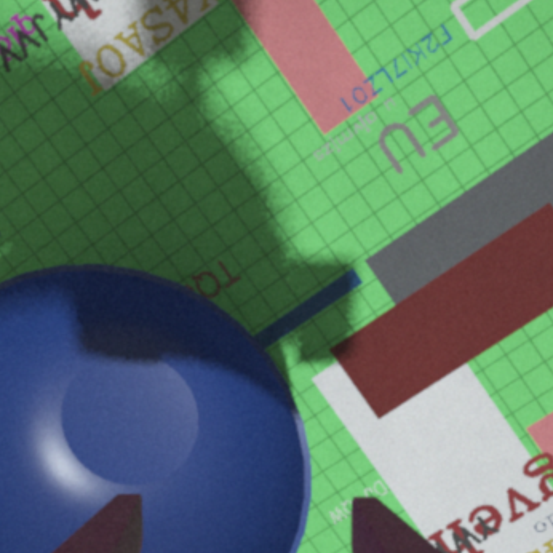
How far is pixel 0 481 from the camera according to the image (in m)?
0.251

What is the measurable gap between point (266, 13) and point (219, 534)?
27.0 centimetres

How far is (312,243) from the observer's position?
0.264 meters

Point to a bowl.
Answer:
[95,425]

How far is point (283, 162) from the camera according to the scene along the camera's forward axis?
0.844 feet

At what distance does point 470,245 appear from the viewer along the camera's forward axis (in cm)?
26.8

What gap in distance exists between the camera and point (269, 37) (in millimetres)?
248

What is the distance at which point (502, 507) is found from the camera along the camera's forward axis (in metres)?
0.290

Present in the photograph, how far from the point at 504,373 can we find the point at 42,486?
0.260 meters

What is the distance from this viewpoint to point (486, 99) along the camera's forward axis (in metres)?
0.258

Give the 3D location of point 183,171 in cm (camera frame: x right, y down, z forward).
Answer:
(-5.0, -5.6, 25.5)

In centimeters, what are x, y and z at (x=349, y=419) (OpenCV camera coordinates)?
(3.9, 7.9, 27.9)

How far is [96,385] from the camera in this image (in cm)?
26.5
